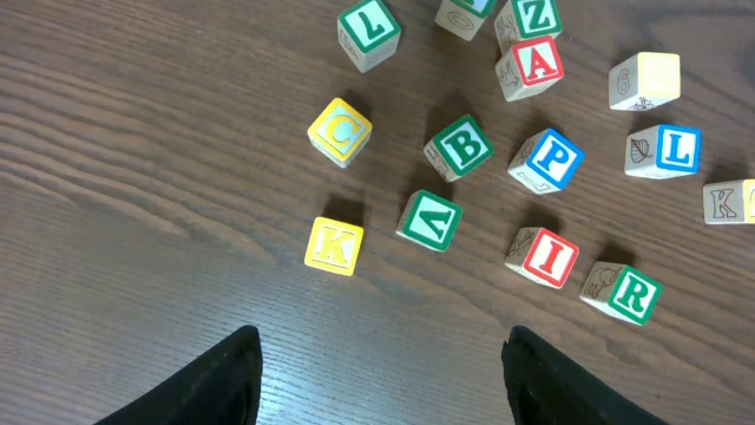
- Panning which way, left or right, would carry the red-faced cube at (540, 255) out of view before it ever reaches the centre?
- left
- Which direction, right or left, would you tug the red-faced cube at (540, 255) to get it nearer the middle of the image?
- left
